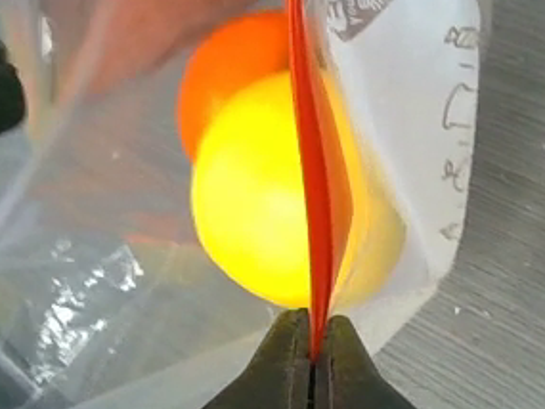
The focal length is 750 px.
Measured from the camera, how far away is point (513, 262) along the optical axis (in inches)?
12.01

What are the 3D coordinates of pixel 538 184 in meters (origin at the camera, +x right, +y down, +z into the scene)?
(0.109, -0.008, 0.301)

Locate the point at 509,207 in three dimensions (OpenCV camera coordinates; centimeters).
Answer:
(9.9, 0.1, 30.8)

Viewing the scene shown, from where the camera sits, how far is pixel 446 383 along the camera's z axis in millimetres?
319

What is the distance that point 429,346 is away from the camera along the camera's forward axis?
1.068 feet

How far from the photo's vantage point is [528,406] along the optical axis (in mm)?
297

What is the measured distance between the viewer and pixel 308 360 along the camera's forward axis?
11.7 centimetres

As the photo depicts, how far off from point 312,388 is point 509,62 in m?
0.24

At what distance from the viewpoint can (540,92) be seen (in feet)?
0.99

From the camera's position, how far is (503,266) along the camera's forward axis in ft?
1.01

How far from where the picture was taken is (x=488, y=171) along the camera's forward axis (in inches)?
12.37

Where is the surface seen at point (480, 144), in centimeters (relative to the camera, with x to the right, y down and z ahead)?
(8.9, -2.6, 31.7)

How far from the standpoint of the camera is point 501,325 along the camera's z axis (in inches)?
12.05
